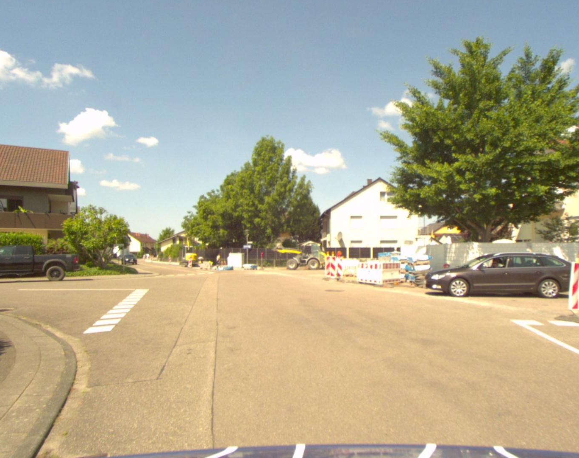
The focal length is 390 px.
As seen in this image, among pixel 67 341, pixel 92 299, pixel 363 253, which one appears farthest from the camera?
pixel 363 253

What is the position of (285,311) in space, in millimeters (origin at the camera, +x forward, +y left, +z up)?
(10107, 75, -2191)

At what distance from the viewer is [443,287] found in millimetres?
12502

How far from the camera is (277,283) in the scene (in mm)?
18391

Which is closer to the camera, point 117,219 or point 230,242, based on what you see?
point 117,219

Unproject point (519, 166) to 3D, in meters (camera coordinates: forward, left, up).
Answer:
(15.03, -9.06, 2.41)

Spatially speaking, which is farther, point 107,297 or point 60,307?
point 107,297

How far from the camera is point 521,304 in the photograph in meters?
11.5

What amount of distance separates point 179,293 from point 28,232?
2262cm

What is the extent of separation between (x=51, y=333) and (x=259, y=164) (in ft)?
119

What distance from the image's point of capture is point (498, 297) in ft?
44.0

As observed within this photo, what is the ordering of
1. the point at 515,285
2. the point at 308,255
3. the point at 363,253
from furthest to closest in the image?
the point at 363,253, the point at 308,255, the point at 515,285

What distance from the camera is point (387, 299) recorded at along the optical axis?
41.7 ft

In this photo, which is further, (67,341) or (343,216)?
(343,216)

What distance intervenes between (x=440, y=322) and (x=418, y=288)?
9763mm

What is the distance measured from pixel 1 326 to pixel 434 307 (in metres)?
11.0

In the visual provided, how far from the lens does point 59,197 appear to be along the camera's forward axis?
3287 centimetres

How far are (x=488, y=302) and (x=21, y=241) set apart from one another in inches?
1029

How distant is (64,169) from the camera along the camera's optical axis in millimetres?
32672

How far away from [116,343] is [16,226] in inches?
1069

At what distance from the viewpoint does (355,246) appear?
43327 millimetres

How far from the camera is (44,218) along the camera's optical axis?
29502mm

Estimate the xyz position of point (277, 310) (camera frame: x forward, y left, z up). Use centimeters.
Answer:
(1022, 29, -219)
